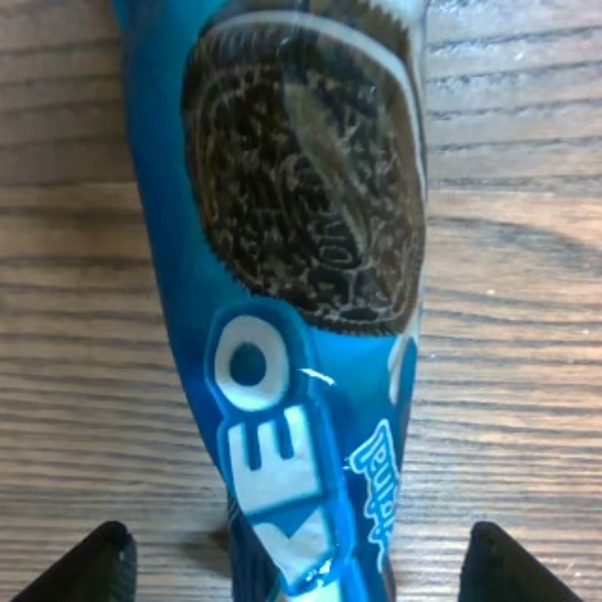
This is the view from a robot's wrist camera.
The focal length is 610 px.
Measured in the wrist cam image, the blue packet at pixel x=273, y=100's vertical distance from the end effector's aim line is 2.6 inches up.
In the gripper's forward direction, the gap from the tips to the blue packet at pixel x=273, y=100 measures 0.3 inches.
